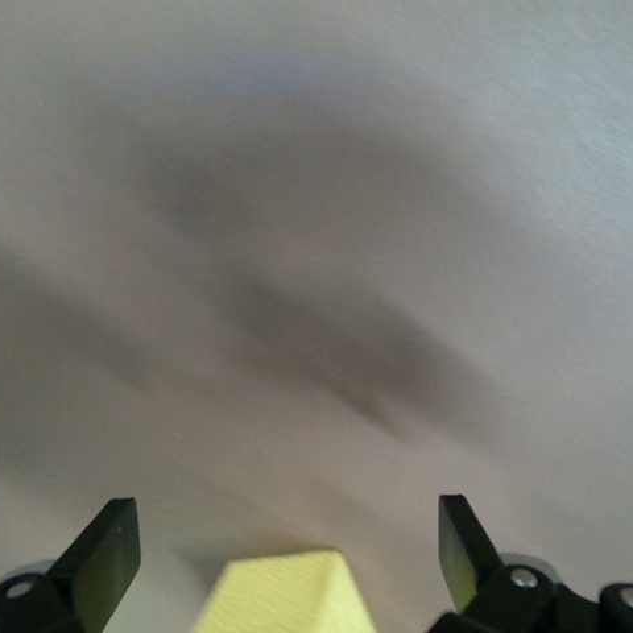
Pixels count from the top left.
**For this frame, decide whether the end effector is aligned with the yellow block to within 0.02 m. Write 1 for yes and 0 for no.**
0

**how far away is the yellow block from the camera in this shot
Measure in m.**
Roughly 0.210 m from the viewpoint.

